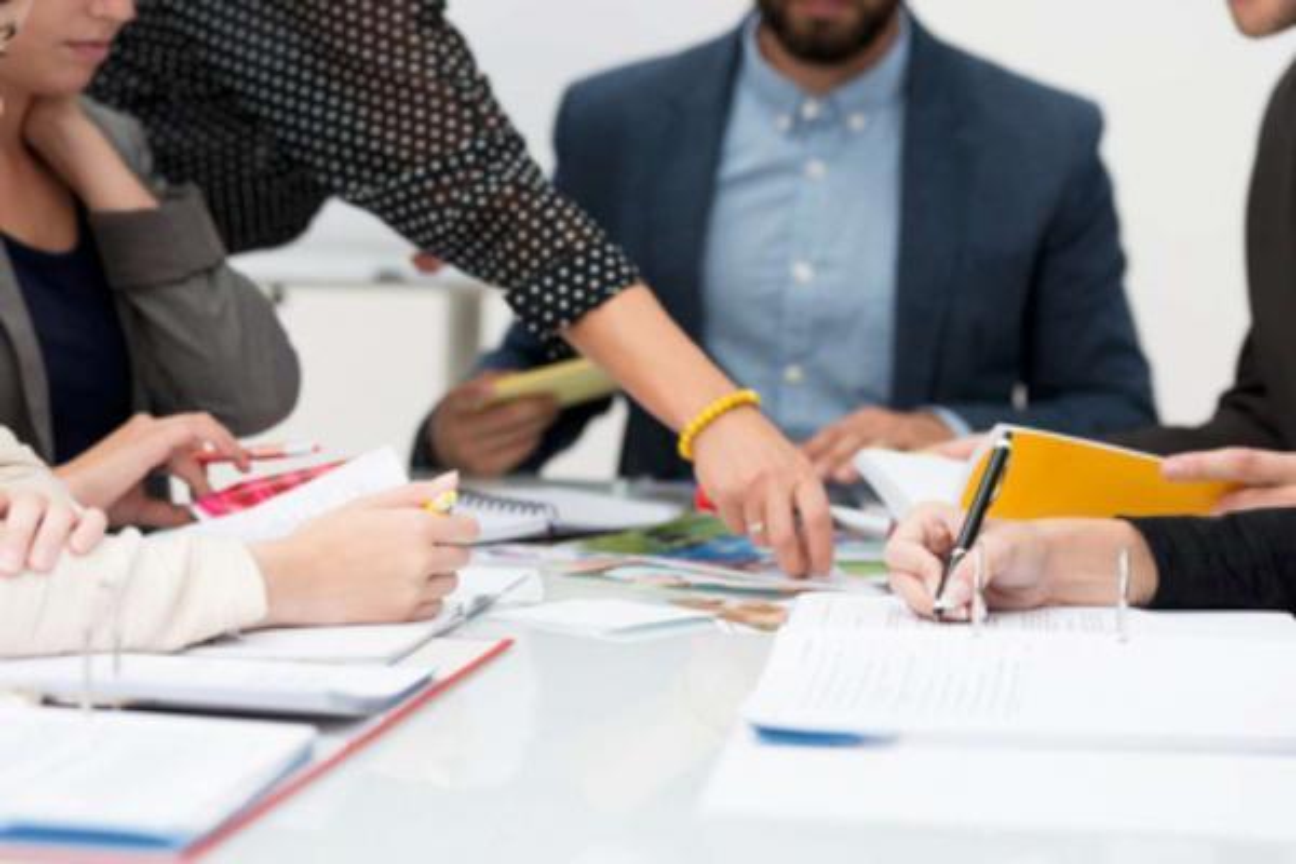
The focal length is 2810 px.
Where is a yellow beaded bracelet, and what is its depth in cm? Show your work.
Location: (713, 417)
Edge pixels: (679, 446), (754, 392)
Size in pixels = √((754 − 679)² + (446 − 392)²) = 92 px
Physical size ≈ 6.7 cm
Depth = focal length × physical size ÷ size in pixels = 2810 × 6.7 ÷ 92 = 204.6 cm
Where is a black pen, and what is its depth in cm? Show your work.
Location: (977, 513)
Edge pixels: (936, 616), (1011, 433)
Size in pixels = √((1011 − 936)² + (616 − 433)²) = 198 px
Physical size ≈ 12.0 cm
Depth = focal length × physical size ÷ size in pixels = 2810 × 12.0 ÷ 198 = 170.3 cm
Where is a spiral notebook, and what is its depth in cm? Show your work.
Location: (556, 513)
Edge pixels: (456, 513), (677, 513)
Size in pixels = 677 − 456 = 221 px
Physical size ≈ 16.7 cm
Depth = focal length × physical size ÷ size in pixels = 2810 × 16.7 ÷ 221 = 212.3 cm
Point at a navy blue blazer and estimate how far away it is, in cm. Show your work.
Location: (955, 251)
Edge pixels: (560, 173), (1117, 284)
Size in pixels = √((1117 − 560)² + (284 − 173)²) = 568 px
Physical size ≈ 54.4 cm
Depth = focal length × physical size ÷ size in pixels = 2810 × 54.4 ÷ 568 = 269.1 cm
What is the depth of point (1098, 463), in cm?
186.3
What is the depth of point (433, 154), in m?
2.154
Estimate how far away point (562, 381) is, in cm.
241.4
